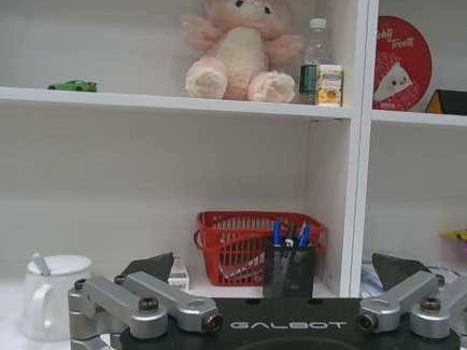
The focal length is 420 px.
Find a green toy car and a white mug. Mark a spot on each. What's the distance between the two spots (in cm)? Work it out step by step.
Green toy car: pixel (78, 85), depth ≈ 71.1 cm
White mug: pixel (46, 309), depth ≈ 55.4 cm
Offset in the image plane ≈ 32.7 cm
Depth offset = 71.1 - 55.4 = 15.7 cm
Straight-line distance = sqrt(offset in the image plane^2 + depth offset^2) = sqrt(32.7^2 + 15.7^2) = 36.3 cm
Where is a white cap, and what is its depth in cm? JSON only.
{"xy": [316, 22], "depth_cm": 83.1}
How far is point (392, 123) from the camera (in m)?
0.821
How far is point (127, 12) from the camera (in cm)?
88.5
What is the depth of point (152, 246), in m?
0.929
